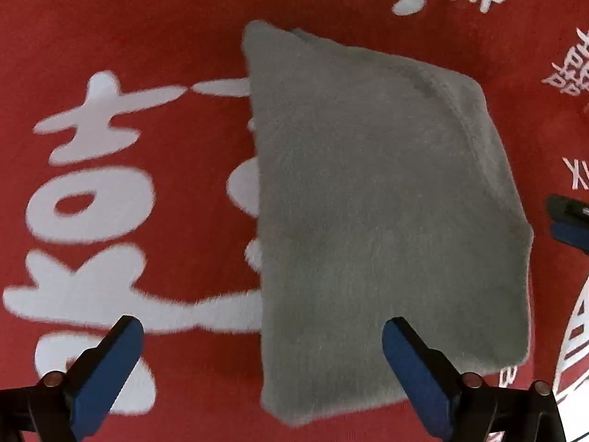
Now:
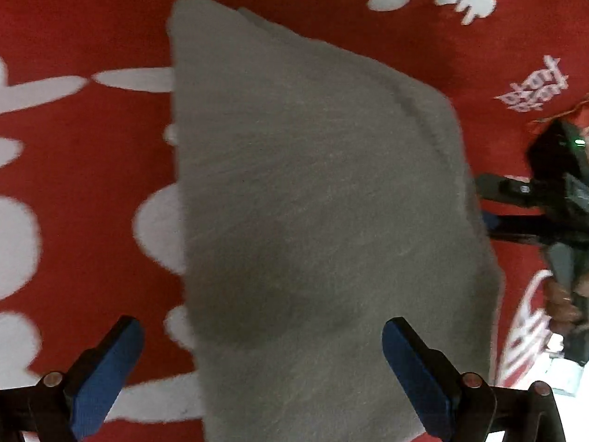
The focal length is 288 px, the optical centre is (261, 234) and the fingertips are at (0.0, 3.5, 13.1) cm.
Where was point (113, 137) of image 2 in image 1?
[209, 128]
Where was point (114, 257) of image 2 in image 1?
[211, 206]
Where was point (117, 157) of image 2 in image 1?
[213, 141]
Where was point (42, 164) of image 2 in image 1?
[155, 146]
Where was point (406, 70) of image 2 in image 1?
[441, 62]
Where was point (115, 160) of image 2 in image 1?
[212, 143]
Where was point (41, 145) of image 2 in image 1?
[154, 134]
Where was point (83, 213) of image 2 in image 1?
[188, 177]
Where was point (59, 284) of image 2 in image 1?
[167, 224]
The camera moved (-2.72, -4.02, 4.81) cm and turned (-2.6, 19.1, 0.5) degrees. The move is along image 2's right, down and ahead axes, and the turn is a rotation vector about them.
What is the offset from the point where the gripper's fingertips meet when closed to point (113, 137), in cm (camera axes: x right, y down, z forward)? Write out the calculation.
In image 1: (209, 128)
Lens distortion: significant, but it mostly cancels in the depth
Without the rotation = (209, 128) rotated by (2.6, -19.1, -0.5) degrees = (96, 99)
Disparity in y = 99 - 137 = -38 px
Pixels from centre = 99 - 234 = -135 px
Depth = (focal length * move down - pixels from centre * move ahead) / disparity = (288 * (-4.02) - (-135) * 4.81) / (-38) = (-1157.76 - (-649.35)) / (-38) = -508.41 / (-38) = 13.4 cm
Right of the camera ≈ -8.0 cm
Down from the camera ≈ -5.2 cm
Offset = (right, down, depth) - fingertips = (-8.0, -5.2, 13.4) - (0.0, 3.5, 13.1) = (-8.0, -8.7, 0.3) cm
Would the fingertips close on that exact spot? no
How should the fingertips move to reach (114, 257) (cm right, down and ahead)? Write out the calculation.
In image 1: (211, 206)
Lens distortion: significant, but it mostly cancels in the depth
Without the rotation = (211, 206) rotated by (2.6, -19.1, -0.5) degrees = (101, 189)
Disparity in y = 189 - 257 = -68 px
Pixels from centre = 189 - 234 = -45 px
Depth = (focal length * move down - pixels from centre * move ahead) / disparity = (288 * (-4.02) - (-45) * 4.81) / (-68) = (-1157.76 - (-216.45)) / (-68) = -941.31 / (-68) = 13.8 cm
Right of the camera ≈ -7.7 cm
Down from the camera ≈ 1.2 cm
Offset = (right, down, depth) - fingertips = (-7.7, 1.2, 13.8) - (0.0, 3.5, 13.1) = (-7.7, -2.3, 0.7) cm
Would the fingertips close on that exact spot? no
